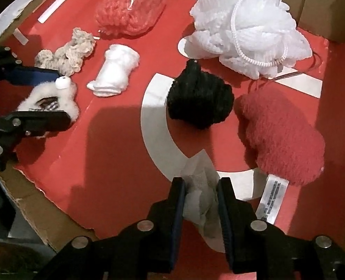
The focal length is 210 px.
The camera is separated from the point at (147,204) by 0.140 meters.
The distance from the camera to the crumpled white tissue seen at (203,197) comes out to 0.109 meters.
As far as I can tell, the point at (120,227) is 0.136 meters from the camera.
